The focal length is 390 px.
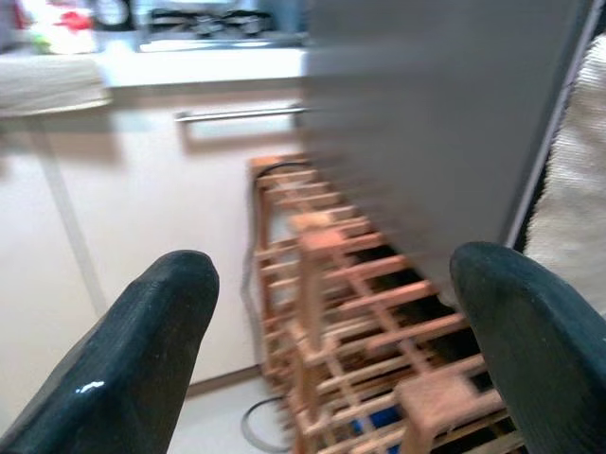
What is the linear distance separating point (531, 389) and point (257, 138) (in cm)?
60.6

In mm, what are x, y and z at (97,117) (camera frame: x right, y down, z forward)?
(-286, -150, 531)

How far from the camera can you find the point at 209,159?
0.624m

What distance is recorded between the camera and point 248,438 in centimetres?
83.1

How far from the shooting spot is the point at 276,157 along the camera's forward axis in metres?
0.655

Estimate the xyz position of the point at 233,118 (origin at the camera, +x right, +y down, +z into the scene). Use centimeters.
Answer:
(-11.2, -16.8, 60.4)

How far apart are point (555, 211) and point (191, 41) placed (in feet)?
1.831

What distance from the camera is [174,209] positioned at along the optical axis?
0.642 metres

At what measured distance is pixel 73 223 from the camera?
0.594 m

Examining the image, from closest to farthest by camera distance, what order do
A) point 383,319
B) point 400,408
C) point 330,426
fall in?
point 400,408 → point 383,319 → point 330,426

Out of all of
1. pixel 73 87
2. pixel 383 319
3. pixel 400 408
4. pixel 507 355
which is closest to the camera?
pixel 507 355

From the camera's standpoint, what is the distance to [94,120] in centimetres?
53.2

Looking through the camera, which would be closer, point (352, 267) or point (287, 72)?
point (352, 267)

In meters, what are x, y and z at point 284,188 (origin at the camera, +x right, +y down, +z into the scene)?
(-0.030, -0.056, 0.572)

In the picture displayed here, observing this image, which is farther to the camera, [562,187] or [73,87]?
[73,87]

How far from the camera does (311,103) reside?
1.878 ft

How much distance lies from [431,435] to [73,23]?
582 millimetres

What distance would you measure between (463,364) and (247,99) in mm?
481

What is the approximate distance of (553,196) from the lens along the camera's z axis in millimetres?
231

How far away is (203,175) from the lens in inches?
24.87

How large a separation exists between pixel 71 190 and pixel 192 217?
0.182 meters

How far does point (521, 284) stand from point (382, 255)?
383 mm

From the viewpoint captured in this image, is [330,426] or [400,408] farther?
[330,426]
